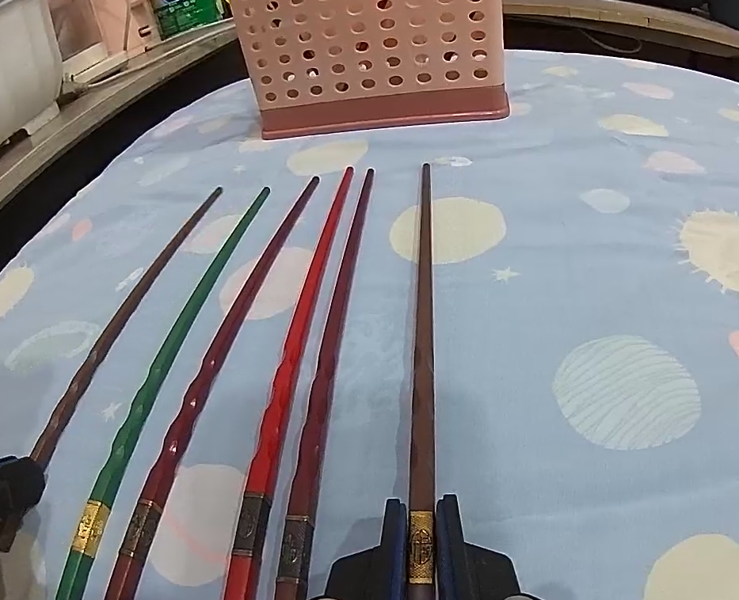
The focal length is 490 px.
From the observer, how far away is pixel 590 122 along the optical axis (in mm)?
298

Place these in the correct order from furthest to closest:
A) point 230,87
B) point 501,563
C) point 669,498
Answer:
point 230,87, point 669,498, point 501,563

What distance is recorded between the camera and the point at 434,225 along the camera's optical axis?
0.224 m

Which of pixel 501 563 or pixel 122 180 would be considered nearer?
pixel 501 563

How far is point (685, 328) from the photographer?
15.3 centimetres

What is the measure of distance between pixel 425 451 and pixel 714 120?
1.159 feet

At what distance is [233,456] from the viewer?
151 millimetres

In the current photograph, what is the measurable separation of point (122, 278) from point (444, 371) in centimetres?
19.4

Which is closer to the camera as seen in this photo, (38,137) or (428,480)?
(428,480)

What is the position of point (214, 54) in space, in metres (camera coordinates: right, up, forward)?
(-0.226, 0.360, 0.619)

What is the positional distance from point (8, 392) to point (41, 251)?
160 mm

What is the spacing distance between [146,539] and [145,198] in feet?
0.886

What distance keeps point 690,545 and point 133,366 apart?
21.6 cm

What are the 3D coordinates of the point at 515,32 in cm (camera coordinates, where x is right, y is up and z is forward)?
(21.5, 44.3, 68.6)

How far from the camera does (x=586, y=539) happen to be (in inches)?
4.23

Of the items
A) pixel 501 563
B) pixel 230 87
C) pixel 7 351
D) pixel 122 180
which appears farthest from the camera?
pixel 230 87

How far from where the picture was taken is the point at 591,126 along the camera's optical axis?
292mm

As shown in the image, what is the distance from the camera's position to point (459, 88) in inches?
12.36

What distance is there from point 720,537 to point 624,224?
148 mm

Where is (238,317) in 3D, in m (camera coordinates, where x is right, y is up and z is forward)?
(-0.054, -0.006, 0.201)

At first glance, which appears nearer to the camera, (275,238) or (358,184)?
(275,238)

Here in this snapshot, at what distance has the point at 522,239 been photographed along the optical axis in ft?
0.676

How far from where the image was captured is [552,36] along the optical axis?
0.674 meters
